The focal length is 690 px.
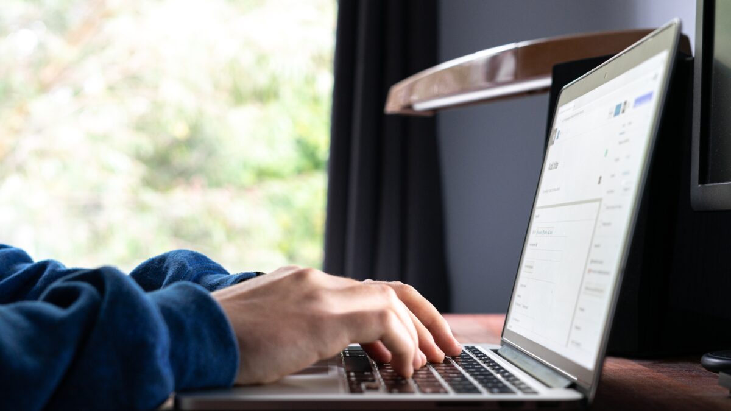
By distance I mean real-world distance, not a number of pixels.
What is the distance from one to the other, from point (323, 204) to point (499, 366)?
11.7 ft

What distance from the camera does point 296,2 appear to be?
3885mm

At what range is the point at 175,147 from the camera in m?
4.03

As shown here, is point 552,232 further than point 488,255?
No

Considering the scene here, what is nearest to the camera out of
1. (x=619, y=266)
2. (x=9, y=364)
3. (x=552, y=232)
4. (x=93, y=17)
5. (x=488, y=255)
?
(x=9, y=364)

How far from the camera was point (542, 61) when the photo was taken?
966mm

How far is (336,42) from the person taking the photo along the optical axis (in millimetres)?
2238

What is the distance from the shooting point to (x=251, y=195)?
411 centimetres

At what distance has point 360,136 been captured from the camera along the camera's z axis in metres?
2.17

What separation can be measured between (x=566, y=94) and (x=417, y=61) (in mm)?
1530

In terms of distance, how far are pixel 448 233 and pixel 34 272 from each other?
162cm

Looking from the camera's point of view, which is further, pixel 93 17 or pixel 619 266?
pixel 93 17

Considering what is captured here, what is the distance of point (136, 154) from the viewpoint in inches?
155

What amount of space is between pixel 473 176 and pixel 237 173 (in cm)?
225

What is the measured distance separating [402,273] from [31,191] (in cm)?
242

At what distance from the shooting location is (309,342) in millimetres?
472

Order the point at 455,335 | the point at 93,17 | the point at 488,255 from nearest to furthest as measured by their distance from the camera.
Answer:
the point at 455,335 → the point at 488,255 → the point at 93,17

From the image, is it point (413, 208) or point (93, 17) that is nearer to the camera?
point (413, 208)

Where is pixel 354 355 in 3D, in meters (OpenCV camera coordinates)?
(-0.01, 0.14, 0.62)

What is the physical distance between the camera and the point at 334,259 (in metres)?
2.19

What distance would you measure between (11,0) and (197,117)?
1.11m

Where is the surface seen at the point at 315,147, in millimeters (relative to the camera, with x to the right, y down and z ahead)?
(-303, -356, 4176)

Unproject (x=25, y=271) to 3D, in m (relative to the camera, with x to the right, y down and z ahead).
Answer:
(-0.36, 0.07, 0.72)
